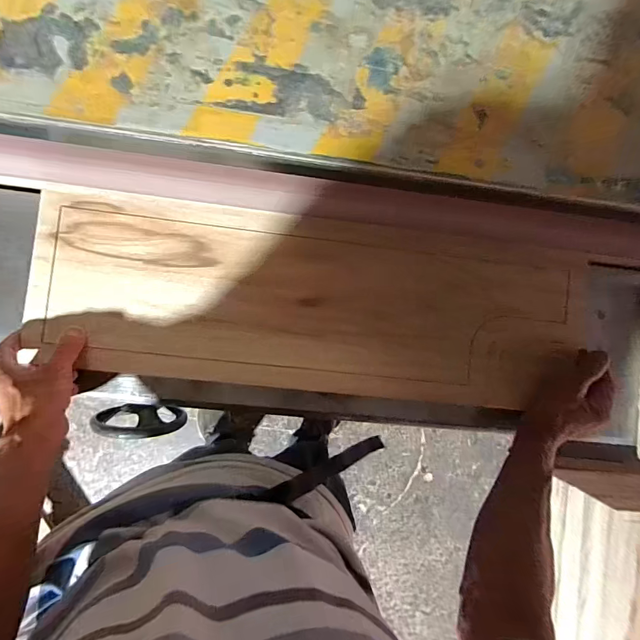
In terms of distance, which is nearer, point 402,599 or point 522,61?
point 522,61

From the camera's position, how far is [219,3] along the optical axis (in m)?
0.31

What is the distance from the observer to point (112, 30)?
11.95 inches

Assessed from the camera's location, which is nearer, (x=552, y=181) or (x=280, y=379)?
(x=552, y=181)

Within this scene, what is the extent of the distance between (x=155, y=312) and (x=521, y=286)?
1.532 ft

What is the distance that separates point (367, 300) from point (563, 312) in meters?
0.26

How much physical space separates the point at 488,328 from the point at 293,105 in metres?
0.35

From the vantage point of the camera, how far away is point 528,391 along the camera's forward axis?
1.512ft

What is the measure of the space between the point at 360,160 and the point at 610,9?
0.28 meters

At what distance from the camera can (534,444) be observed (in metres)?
0.43

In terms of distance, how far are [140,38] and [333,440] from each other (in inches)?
44.79

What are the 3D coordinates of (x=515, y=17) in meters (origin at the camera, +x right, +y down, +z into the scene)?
(0.175, -0.271, 0.334)

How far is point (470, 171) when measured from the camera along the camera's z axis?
12.90 inches

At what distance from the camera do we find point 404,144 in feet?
1.06

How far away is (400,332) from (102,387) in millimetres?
380

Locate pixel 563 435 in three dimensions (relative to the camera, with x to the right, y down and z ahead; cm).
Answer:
(28.6, 13.6, 43.7)

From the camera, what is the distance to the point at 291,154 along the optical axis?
12.37 inches

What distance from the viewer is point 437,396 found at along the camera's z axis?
492mm

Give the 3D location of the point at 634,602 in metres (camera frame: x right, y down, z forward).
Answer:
(0.730, 0.655, 0.863)

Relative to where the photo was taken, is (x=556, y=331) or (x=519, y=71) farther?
(x=556, y=331)

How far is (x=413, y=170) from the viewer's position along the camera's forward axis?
0.32 m

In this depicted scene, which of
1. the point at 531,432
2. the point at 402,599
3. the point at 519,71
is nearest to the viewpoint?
the point at 519,71

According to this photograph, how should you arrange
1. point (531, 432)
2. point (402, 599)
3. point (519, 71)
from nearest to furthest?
point (519, 71) → point (531, 432) → point (402, 599)
